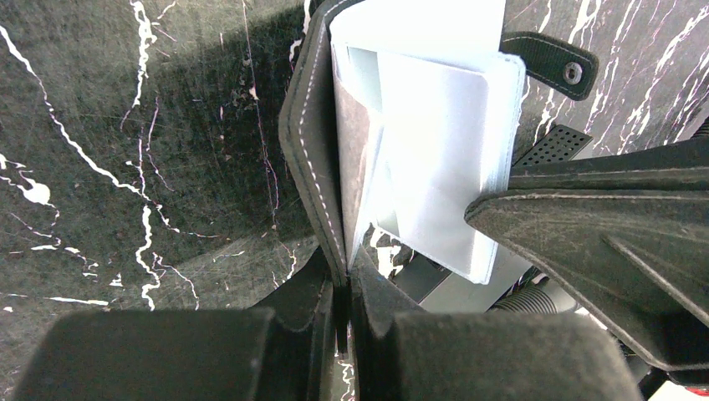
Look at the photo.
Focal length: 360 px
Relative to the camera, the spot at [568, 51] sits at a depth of 14.8 cm.
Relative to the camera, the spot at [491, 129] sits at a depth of 9.7 cm.
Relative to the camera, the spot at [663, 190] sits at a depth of 9.2 cm.
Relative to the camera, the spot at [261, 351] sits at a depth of 3.3 cm.
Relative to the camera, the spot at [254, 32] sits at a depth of 11.2 cm.
